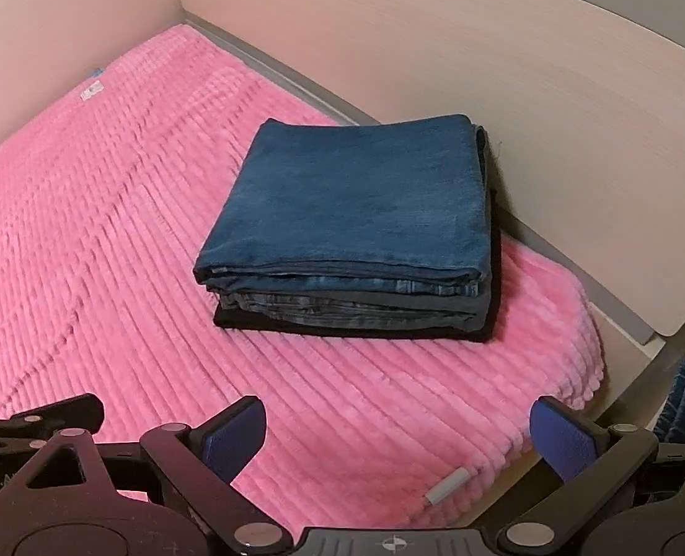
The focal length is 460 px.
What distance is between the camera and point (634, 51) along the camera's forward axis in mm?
300

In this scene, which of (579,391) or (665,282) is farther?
(579,391)

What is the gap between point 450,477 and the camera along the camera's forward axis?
0.436 m

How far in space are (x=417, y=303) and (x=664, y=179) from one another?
11.00 inches

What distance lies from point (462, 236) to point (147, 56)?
1199 mm

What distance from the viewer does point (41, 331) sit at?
665 millimetres

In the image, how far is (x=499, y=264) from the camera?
1.726ft

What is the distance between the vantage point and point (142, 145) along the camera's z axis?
0.887 m

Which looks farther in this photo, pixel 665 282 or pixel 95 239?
pixel 95 239

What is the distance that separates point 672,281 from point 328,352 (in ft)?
1.283

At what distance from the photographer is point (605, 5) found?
30.0 centimetres

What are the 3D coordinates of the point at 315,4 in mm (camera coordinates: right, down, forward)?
(-60, -479, 708)

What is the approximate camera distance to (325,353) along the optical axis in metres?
0.537

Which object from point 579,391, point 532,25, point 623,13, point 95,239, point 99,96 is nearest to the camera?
point 623,13

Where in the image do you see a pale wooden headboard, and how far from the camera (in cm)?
[519, 47], 42.1 cm

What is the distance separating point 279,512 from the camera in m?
0.447

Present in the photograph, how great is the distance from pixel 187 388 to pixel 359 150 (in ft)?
1.192

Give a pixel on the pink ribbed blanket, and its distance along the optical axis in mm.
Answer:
[84,246], 751 mm

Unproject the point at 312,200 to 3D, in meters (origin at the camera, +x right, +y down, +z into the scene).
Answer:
(-0.034, -0.088, 0.518)
